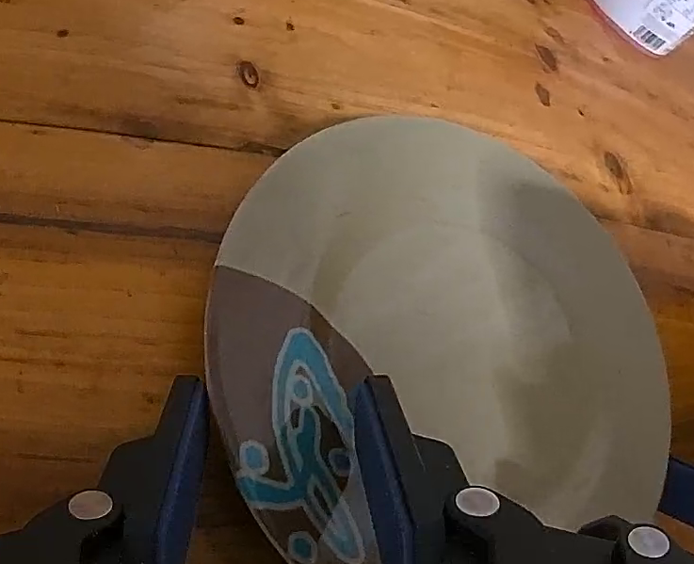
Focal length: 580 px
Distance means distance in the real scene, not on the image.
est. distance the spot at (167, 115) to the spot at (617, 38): 30.7 cm
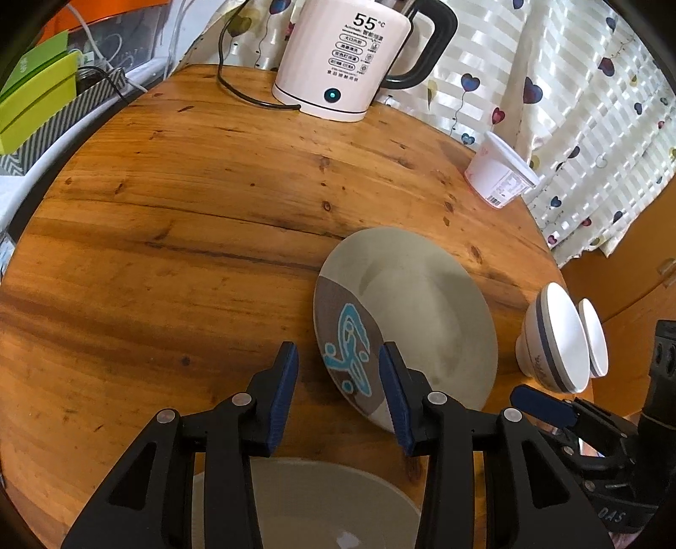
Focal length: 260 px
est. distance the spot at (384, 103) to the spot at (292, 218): 40.0 cm
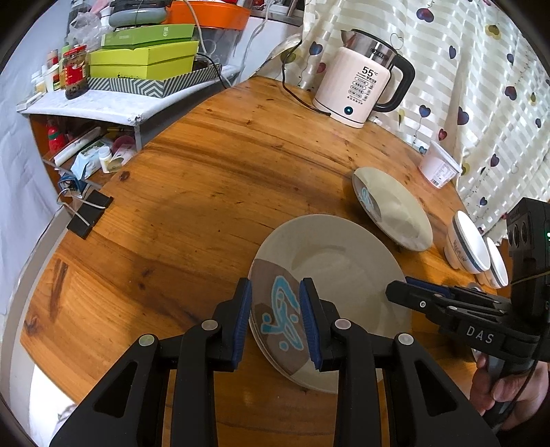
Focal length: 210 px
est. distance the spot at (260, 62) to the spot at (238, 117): 42.3 cm
